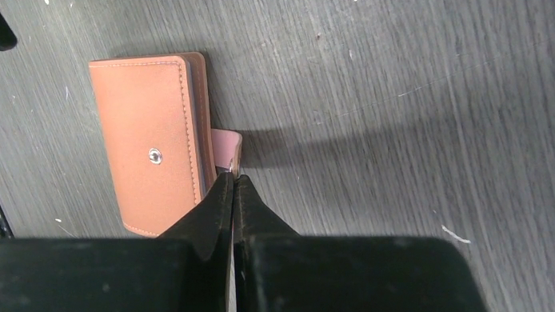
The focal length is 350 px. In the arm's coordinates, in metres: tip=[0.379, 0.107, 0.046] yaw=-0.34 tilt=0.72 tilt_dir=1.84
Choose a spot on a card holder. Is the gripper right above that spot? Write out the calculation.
Card holder: pixel (149, 89)
Going straight down, the gripper lands at: (264, 155)
Offset right in the picture: about -0.056 m
Offset up in the picture: about 0.034 m
Picture right, in the arm's axes = (cos(yaw), sin(yaw)) = (cos(-0.34), sin(-0.34)) = (0.943, -0.333)
Picture up, in the arm's axes = (-sin(yaw), cos(yaw)) = (0.333, 0.943)
Move = offset right * picture right + offset up * picture up = -0.056 * (0.943, -0.333) + 0.034 * (0.333, 0.943) = (-0.041, 0.051) m
Target = tip + move = (0.379, 0.107) + (-0.041, 0.051) = (0.338, 0.158) m
Distance to move = sqrt((-0.041)^2 + 0.051^2) = 0.065 m
Lined up (within 0.02 m)? 0.065 >= 0.02, so no
